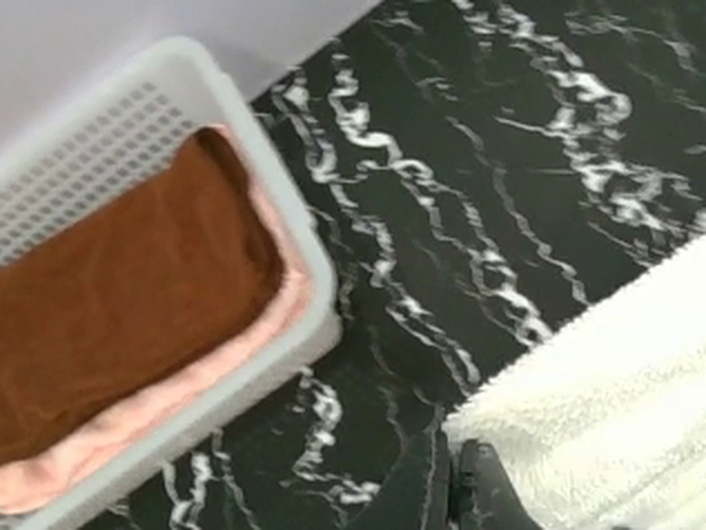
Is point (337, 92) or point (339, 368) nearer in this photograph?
point (339, 368)

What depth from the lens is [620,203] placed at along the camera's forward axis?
0.570 meters

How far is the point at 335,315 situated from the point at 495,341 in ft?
0.370

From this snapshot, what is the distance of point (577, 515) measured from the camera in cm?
16.1

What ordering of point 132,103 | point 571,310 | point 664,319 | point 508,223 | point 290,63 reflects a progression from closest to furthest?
point 664,319, point 571,310, point 508,223, point 132,103, point 290,63

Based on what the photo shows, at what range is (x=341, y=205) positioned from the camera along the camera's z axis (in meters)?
0.663

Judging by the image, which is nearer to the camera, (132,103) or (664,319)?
(664,319)

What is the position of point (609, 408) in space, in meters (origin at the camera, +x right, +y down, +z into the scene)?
(0.045, 0.025, 0.147)

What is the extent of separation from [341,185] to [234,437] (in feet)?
0.664

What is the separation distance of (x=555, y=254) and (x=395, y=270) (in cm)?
11.6

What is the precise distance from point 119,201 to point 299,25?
0.194 meters

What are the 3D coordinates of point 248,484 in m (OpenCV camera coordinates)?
(-0.073, 0.155, 0.615)

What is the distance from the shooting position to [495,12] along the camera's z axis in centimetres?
66.5

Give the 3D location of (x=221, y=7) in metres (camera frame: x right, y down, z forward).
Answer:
(-0.091, -0.182, 0.656)

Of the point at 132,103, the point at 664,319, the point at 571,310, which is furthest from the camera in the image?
the point at 132,103

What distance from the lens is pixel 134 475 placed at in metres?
0.627

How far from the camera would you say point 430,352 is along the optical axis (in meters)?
0.591

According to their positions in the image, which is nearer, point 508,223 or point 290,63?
point 508,223

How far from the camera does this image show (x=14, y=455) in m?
0.641

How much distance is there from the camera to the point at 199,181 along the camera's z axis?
0.649m

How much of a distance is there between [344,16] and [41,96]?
0.234 metres

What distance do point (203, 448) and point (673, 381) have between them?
0.534 meters

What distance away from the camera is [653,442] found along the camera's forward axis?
152mm
